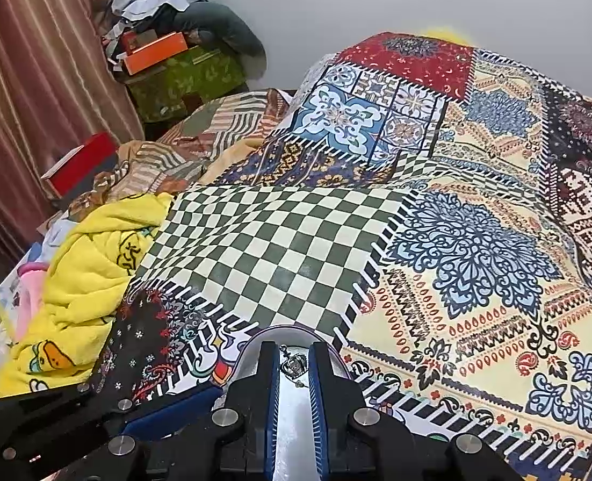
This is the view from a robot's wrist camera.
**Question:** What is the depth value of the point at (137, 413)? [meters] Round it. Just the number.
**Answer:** 0.12

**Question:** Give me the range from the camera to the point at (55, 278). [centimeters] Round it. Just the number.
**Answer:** 40

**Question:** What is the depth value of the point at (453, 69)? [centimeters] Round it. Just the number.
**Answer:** 50

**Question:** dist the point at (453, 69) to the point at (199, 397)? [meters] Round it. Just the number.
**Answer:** 0.62

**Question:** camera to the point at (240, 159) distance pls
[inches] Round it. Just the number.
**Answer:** 21

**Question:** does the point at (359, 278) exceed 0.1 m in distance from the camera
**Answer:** yes

